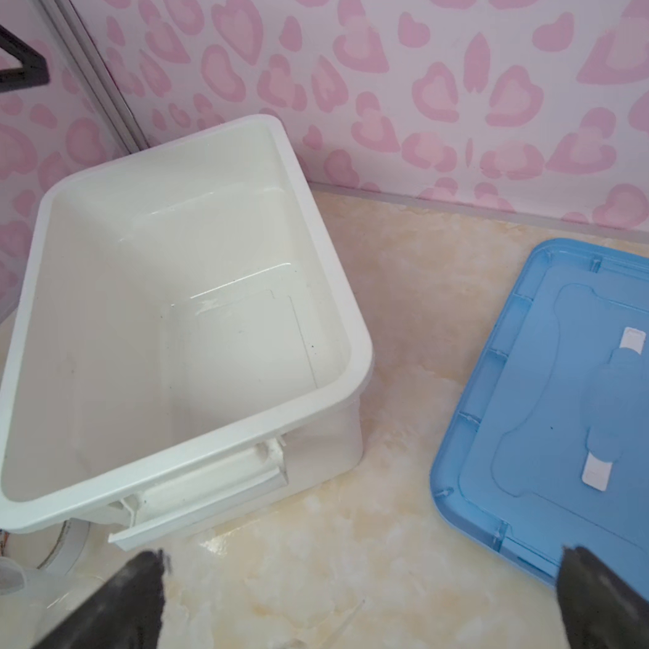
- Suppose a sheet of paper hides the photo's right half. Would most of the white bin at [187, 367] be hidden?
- no
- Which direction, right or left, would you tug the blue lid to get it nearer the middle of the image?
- left
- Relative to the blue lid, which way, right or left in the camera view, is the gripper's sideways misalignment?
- left
